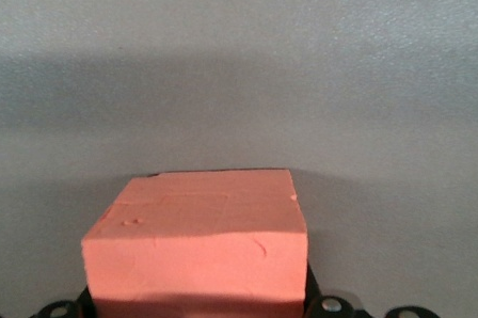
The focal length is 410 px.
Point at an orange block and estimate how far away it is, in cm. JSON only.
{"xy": [196, 254], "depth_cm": 10.8}
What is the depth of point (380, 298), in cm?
17.2
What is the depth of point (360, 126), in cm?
16.3
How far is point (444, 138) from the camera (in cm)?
16.2
